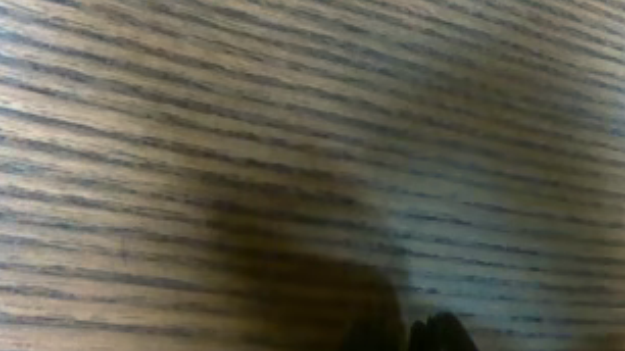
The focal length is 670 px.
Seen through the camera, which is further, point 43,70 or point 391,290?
point 391,290

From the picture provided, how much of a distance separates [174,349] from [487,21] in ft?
0.205

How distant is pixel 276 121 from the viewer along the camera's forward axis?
8.9 cm

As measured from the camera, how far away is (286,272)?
0.311 feet

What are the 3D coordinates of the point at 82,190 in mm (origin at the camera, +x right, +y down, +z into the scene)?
(-27, 2, 85)

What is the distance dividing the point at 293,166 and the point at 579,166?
48 millimetres

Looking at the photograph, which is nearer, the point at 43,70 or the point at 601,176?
the point at 43,70

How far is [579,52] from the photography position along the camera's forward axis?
3.90 inches

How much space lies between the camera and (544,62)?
98mm

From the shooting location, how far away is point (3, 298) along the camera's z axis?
85 millimetres

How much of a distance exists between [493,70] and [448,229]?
0.025m

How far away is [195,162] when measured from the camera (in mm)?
87

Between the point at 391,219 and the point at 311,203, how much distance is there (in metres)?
0.013

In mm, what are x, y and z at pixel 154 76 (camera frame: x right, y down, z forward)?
(-19, -12, 83)

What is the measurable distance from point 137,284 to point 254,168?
20 millimetres

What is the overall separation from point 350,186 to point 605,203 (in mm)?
47

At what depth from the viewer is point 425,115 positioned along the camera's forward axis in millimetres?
95

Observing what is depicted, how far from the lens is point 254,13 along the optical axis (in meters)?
0.084

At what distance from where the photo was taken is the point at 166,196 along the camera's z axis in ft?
0.287

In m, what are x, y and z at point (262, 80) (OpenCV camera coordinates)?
(-0.006, -0.012, 0.087)
